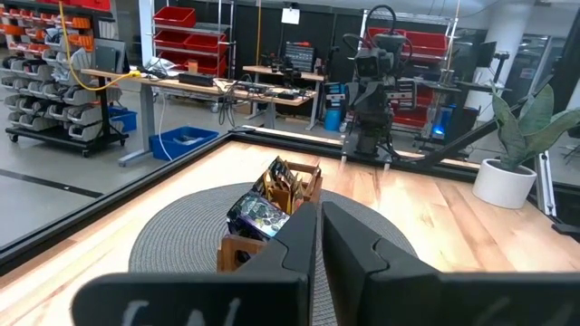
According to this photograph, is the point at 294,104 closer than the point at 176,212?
No

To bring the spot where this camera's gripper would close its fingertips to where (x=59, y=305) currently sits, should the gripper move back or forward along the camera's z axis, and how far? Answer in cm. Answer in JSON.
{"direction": "forward", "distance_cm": 16.1}

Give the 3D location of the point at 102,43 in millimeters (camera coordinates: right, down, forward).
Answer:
(-1531, -984, 2343)

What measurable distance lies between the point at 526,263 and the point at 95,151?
3.257 metres

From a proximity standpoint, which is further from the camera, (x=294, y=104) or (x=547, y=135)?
(x=294, y=104)

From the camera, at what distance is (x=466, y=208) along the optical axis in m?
0.566

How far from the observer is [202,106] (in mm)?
4499

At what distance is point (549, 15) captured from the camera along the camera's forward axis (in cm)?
382.3

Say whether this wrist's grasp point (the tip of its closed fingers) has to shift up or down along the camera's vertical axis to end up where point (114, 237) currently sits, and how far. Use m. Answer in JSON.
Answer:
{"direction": "down", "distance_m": 0.073}

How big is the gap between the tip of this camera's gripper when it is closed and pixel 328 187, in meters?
0.481

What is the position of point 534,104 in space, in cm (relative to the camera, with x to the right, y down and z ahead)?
(45.7, -11.6, 54.8)

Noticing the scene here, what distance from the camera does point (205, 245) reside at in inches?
14.67

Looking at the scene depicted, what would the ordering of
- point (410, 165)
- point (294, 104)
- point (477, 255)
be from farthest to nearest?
point (294, 104) > point (410, 165) > point (477, 255)

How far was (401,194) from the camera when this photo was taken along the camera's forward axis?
0.596 meters

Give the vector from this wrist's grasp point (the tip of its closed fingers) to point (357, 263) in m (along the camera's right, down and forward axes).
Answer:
(0.004, 0.003, -0.044)

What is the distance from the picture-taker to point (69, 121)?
260.3 centimetres

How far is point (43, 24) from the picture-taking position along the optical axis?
2482 millimetres

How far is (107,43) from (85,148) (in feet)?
3.169

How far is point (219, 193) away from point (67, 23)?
108.18 inches

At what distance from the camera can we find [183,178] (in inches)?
21.75

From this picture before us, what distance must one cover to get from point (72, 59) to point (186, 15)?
2748 mm

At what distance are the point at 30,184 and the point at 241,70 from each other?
3.474 m

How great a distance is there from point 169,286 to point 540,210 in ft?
2.536

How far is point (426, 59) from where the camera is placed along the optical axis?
4038 mm

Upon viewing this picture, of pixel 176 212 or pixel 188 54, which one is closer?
pixel 176 212

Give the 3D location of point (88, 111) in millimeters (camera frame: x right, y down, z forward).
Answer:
(-1821, -481, 2592)

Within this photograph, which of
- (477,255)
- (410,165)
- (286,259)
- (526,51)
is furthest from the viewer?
(526,51)
